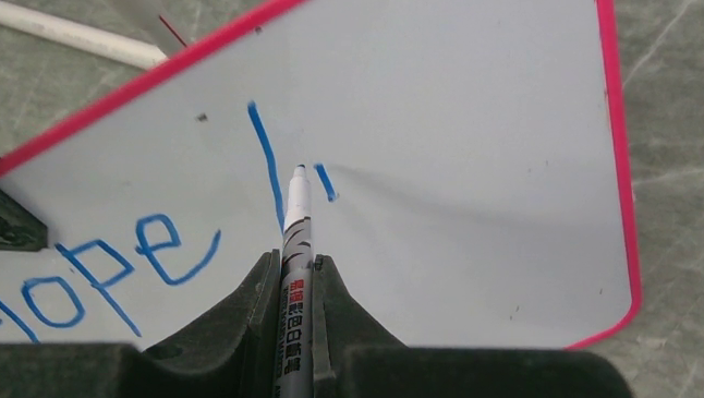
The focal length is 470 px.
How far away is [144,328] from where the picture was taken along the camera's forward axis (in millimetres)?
236

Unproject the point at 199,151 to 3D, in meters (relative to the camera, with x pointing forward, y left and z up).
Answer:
(0.193, 0.064, 0.020)

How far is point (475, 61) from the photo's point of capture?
199 millimetres

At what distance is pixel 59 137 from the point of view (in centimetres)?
17.4

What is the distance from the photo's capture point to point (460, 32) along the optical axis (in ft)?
0.627

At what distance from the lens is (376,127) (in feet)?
0.678

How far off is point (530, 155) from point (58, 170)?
20.8 centimetres

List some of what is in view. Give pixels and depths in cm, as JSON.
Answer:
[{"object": "marker", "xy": [295, 218], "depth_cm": 15.9}]

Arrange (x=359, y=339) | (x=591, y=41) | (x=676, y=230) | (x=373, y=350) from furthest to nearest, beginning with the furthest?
1. (x=676, y=230)
2. (x=591, y=41)
3. (x=359, y=339)
4. (x=373, y=350)

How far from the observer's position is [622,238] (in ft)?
0.889

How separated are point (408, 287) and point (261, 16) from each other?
0.161 m

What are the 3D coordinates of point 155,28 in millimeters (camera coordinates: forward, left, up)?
(344, 148, 127)

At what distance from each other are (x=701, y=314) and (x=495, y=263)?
0.172m

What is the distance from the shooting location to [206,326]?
8.5 centimetres

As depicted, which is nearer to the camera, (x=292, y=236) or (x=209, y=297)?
(x=292, y=236)

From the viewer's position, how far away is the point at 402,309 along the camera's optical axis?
0.272 m

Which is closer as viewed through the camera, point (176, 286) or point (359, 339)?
point (359, 339)
